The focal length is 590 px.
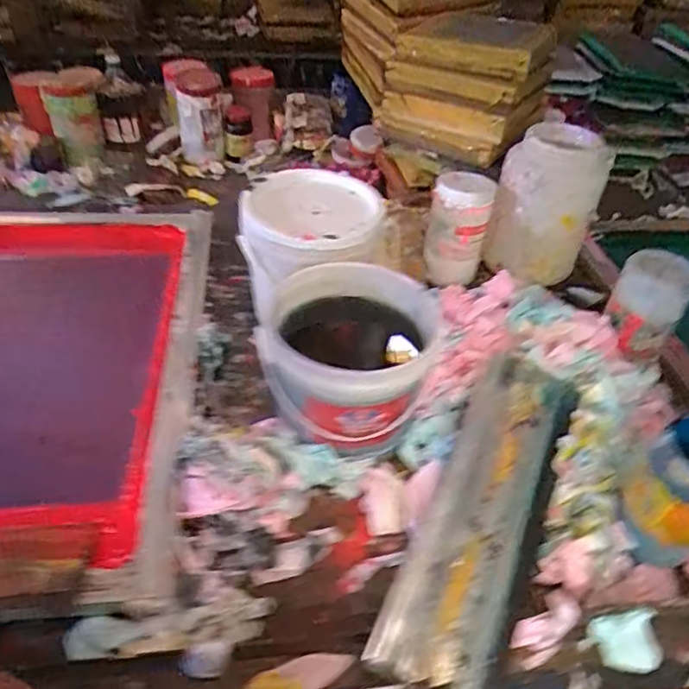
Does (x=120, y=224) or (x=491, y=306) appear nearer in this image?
(x=491, y=306)

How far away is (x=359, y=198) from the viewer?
0.844m

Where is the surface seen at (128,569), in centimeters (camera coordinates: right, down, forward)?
(-21.8, 22.7, 59.0)

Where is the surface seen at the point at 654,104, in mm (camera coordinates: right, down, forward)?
(683, -528, 1291)

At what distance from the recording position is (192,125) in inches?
48.22

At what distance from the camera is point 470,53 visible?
0.945 meters

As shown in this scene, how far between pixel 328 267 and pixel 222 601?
0.398 meters

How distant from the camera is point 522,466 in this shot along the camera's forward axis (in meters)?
0.657

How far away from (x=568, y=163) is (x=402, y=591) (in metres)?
0.675

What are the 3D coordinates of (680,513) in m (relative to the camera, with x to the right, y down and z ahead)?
(0.332, 0.167, 0.579)

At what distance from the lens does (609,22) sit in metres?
1.801

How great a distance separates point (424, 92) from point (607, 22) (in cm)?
119.0

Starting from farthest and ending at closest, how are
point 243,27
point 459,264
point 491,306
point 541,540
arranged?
point 243,27
point 459,264
point 491,306
point 541,540

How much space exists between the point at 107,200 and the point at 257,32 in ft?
2.931

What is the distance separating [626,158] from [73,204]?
118.4 centimetres

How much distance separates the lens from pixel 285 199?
83.8 centimetres

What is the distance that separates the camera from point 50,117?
116.4 cm

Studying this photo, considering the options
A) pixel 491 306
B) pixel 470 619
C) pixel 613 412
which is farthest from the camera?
pixel 491 306

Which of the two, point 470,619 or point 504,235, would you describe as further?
point 504,235

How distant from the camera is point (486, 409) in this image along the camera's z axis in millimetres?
697

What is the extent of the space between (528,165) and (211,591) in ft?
2.431

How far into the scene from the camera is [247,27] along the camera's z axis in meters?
1.783

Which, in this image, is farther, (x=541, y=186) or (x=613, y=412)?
(x=541, y=186)
